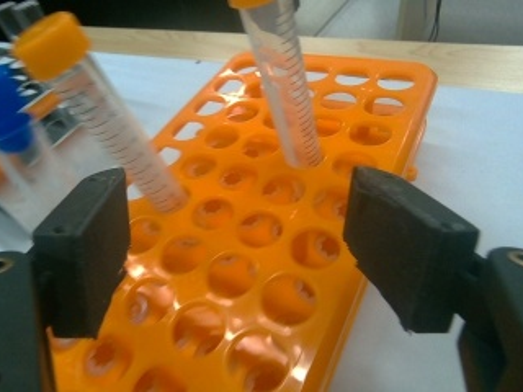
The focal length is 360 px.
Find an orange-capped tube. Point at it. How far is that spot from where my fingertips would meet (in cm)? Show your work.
Where the fingertips would meet: at (240, 216), depth ≈ 11.2 cm
Orange-capped tube: at (53, 44), depth ≈ 10.0 cm
Forward = object depth - fingertip depth = 10.0 - 11.2 = -1.2 cm
Right of the fingertips ≈ -5.4 cm
Down from the fingertips ≈ -4.9 cm
Straight-line distance = sqrt(forward^2 + right^2 + down^2) = sqrt((-1.2)^2 + (-5.4)^2 + (-4.9)^2) = 7.4 cm
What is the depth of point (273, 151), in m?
0.168
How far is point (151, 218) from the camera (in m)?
0.156
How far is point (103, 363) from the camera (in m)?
0.118
